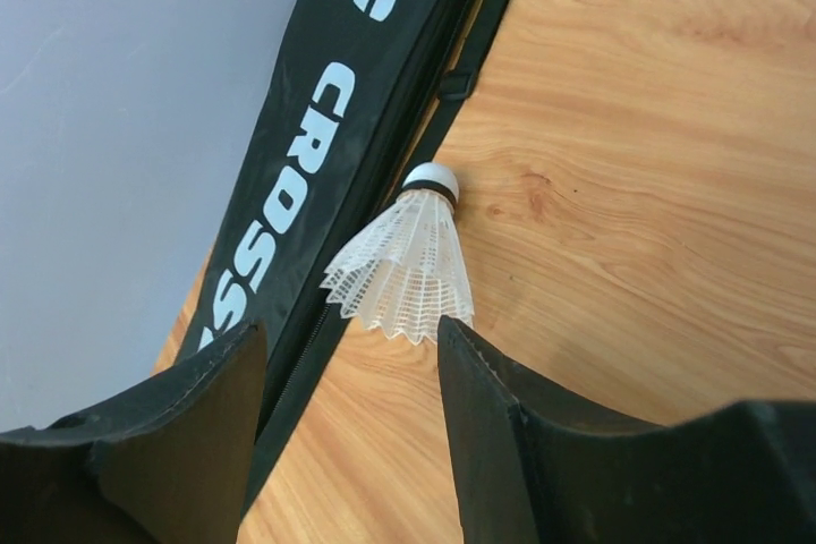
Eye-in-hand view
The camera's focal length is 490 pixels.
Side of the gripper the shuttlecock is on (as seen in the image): right
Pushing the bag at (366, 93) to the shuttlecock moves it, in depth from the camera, closer
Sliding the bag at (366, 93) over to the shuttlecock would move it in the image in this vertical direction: down.
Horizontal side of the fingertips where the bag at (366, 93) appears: right
